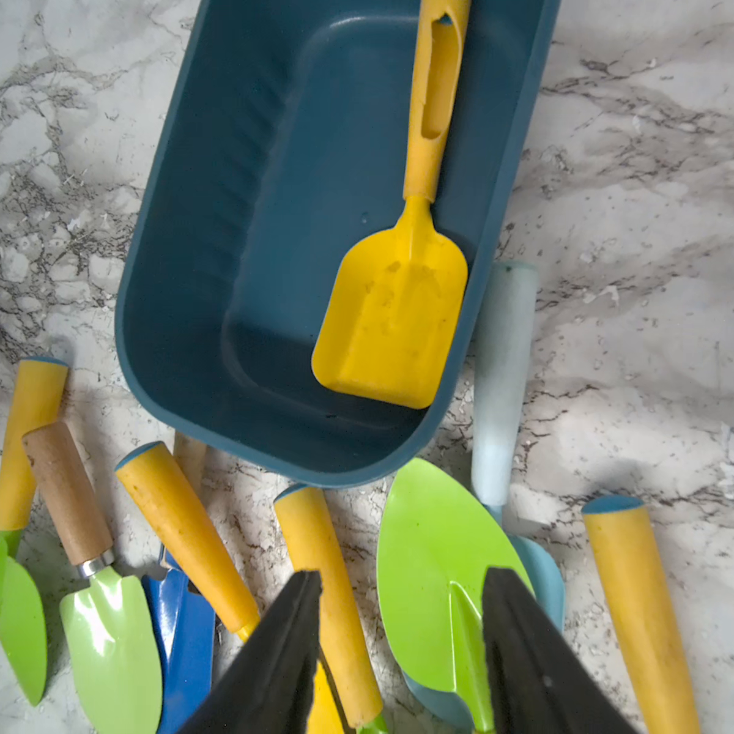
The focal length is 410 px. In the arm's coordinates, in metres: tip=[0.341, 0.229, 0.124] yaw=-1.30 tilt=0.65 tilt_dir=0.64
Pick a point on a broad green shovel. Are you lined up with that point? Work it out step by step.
Broad green shovel: pixel (435, 539)
Spot straight below the gripper: (449, 514)
Error right in the image ≈ -0.006 m
Error up in the image ≈ -0.012 m
Image right, in the arm's axes = (cos(yaw), sin(yaw)) = (cos(-1.30), sin(-1.30)) = (0.267, -0.964)
Image up, in the arm's axes = (-sin(yaw), cos(yaw)) = (0.964, 0.267)
Move = error right × image right + error up × image up = -0.006 × (0.267, -0.964) + (-0.012) × (0.964, 0.267) = (-0.013, 0.003) m
New position = tip + move = (0.341, 0.229) + (-0.013, 0.003) = (0.328, 0.232) m
Distance to move = √((-0.013)² + 0.003²) = 0.013 m
Lined up (within 0.02 m)? 0.013 < 0.02, so yes
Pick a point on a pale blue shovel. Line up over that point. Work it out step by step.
Pale blue shovel: pixel (503, 380)
Spot straight below the gripper: (449, 514)
Error right in the image ≈ 0.026 m
Error up in the image ≈ 0.055 m
Image right, in the arm's axes = (cos(yaw), sin(yaw)) = (cos(-1.30), sin(-1.30)) = (0.267, -0.964)
Image up, in the arm's axes = (-sin(yaw), cos(yaw)) = (0.964, 0.267)
Move = error right × image right + error up × image up = 0.026 × (0.267, -0.964) + 0.055 × (0.964, 0.267) = (0.060, -0.010) m
New position = tip + move = (0.341, 0.229) + (0.060, -0.010) = (0.401, 0.219) m
Distance to move = √(0.060² + (-0.010)²) = 0.061 m
Lined up already (within 0.02 m)? 0.061 ≥ 0.02, so no
